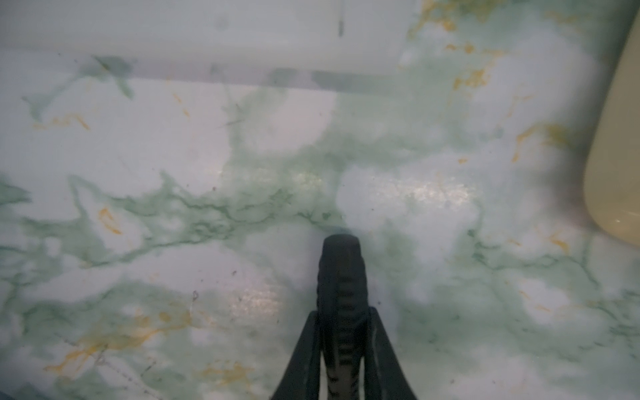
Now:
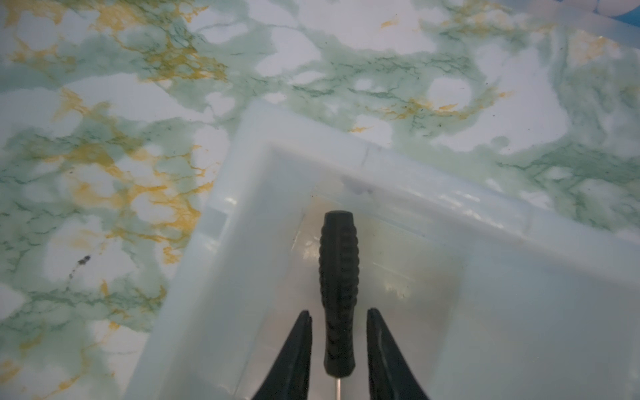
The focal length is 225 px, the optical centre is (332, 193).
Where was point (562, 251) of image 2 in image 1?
moved
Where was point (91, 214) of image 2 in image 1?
out of view
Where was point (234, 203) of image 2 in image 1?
moved
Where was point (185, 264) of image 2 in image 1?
moved
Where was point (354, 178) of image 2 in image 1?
moved
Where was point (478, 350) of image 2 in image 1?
out of view
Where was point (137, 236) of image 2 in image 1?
out of view
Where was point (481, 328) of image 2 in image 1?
out of view
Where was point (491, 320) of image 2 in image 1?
out of view
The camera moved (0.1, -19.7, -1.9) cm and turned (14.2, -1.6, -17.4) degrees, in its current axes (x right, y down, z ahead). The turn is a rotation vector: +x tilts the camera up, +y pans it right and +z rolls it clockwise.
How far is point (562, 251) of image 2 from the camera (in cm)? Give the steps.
Match in image 1: it moved, so can't triangulate
Estimated depth ≈ 6.0 cm
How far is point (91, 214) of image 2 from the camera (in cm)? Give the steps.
Match in image 1: out of view, so can't triangulate
Estimated depth ≈ 14.6 cm
